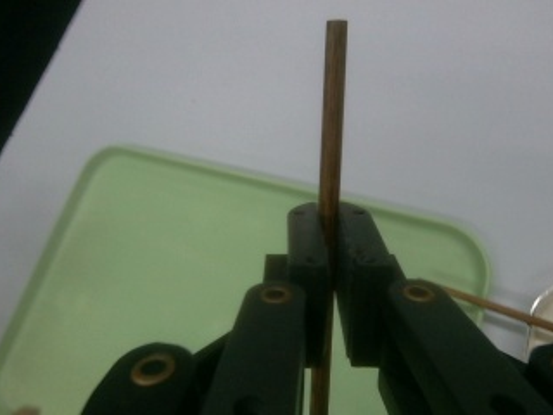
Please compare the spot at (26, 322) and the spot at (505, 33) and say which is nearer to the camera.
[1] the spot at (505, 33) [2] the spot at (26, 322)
1
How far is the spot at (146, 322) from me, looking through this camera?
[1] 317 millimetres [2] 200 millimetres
1
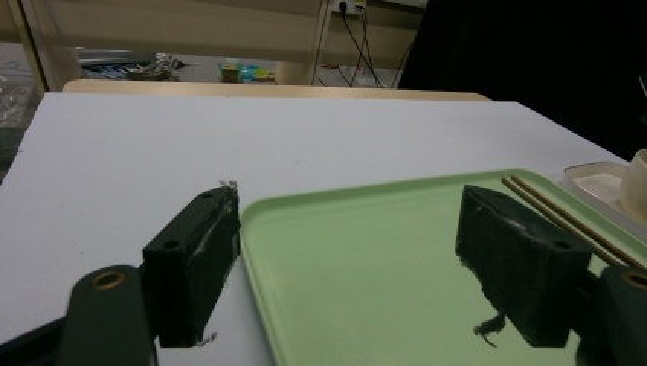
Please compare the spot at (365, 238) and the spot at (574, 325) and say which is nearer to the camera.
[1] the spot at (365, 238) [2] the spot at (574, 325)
2
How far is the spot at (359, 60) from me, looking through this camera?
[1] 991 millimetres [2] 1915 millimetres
2
